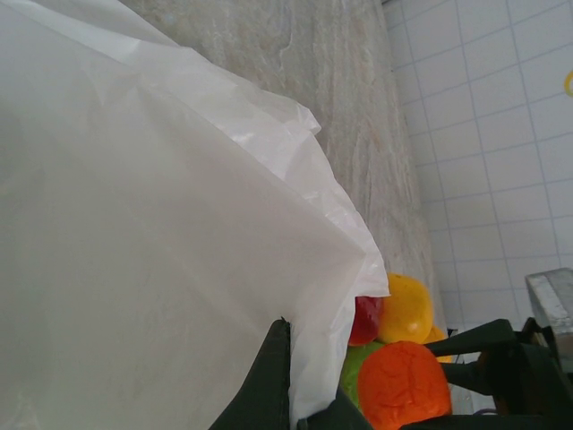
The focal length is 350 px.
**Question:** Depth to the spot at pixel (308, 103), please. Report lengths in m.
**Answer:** about 0.404 m

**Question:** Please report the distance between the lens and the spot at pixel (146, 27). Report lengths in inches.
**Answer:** about 9.2 in

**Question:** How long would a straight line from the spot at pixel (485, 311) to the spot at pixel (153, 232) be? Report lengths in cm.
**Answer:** about 71.0 cm

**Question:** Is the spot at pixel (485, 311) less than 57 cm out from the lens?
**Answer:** no

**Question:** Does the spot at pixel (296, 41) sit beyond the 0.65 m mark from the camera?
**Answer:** no

